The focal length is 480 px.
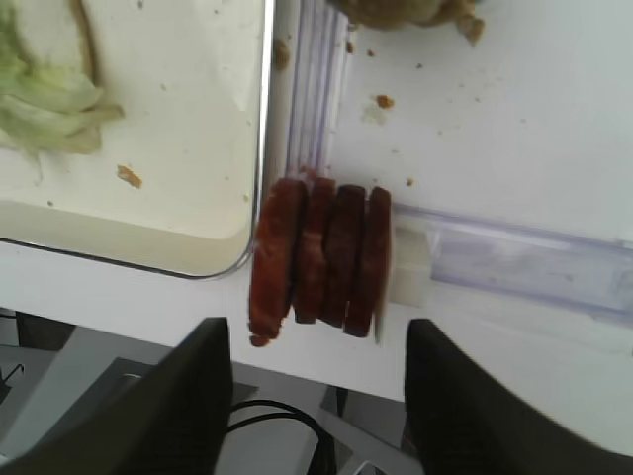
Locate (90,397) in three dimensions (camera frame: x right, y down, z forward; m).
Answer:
(-0.208, 0.159, 0.443)

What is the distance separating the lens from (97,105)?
21.6 centimetres

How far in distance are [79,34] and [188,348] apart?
0.17 meters

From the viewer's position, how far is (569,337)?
22.9cm

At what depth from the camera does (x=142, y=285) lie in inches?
10.24

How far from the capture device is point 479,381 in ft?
0.29

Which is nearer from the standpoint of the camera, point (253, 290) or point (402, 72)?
point (253, 290)

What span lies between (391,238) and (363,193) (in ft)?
0.07

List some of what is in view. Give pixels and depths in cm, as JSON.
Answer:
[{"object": "tray", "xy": [177, 212], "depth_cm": 23.9}]

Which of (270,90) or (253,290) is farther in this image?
(270,90)

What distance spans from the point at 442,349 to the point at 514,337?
15.4 centimetres

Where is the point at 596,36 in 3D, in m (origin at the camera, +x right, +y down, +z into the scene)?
(0.105, -0.071, 0.185)

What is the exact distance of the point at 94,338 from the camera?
54.0cm

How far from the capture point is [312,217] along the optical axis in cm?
17.5

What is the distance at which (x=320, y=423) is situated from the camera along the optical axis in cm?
46.6

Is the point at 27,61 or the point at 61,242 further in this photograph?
the point at 61,242

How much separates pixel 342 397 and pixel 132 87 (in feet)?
1.47

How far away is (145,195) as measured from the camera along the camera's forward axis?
23.9 cm
